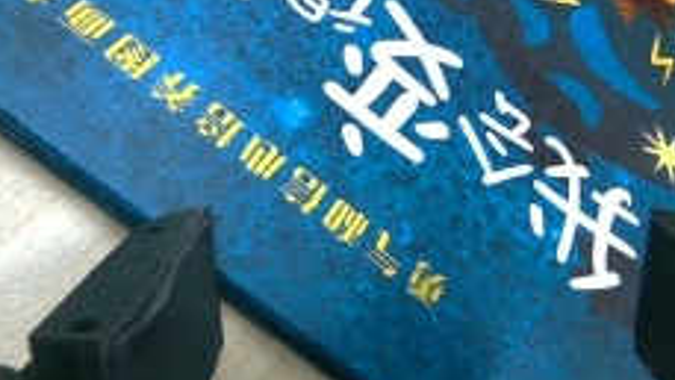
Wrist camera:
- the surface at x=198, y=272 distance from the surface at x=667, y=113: 15.9 centimetres
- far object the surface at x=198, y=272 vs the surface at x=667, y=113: the surface at x=667, y=113
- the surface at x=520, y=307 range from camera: 12.4 centimetres
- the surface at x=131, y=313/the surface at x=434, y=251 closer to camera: the surface at x=131, y=313
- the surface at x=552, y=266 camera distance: 13.5 centimetres
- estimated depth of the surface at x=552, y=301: 12.9 centimetres
